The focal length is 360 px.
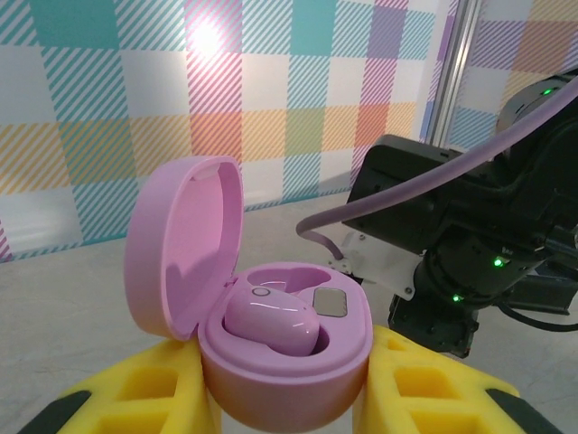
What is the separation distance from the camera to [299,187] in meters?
0.72

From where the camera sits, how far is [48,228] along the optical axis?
1.623ft

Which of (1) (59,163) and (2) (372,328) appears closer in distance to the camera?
(2) (372,328)

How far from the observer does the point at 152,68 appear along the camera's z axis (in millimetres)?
489

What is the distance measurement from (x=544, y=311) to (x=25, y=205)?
67.9cm

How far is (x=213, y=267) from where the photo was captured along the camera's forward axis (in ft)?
0.36

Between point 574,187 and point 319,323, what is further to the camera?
point 574,187

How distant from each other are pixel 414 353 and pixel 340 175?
2.335 ft

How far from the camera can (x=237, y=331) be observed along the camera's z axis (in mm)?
73

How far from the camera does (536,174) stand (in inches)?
6.96

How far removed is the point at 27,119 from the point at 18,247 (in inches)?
6.92

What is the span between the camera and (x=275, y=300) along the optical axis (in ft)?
0.25

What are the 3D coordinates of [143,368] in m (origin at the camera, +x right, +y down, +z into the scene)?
(-0.027, 0.029, 0.068)

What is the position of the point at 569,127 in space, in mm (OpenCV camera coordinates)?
(133, -42, 164)

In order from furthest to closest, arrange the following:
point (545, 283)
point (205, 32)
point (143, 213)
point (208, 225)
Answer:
1. point (205, 32)
2. point (545, 283)
3. point (208, 225)
4. point (143, 213)

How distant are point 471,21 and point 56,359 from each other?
0.92 m

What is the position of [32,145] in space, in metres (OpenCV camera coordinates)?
(-0.321, -0.093, 0.448)

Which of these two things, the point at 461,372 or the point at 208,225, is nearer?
the point at 461,372

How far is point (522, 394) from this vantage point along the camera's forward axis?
325 millimetres

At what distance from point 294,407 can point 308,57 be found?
63.1cm

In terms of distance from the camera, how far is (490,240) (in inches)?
8.32

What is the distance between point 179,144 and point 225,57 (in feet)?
0.49

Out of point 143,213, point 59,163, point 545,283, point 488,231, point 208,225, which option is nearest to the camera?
point 143,213
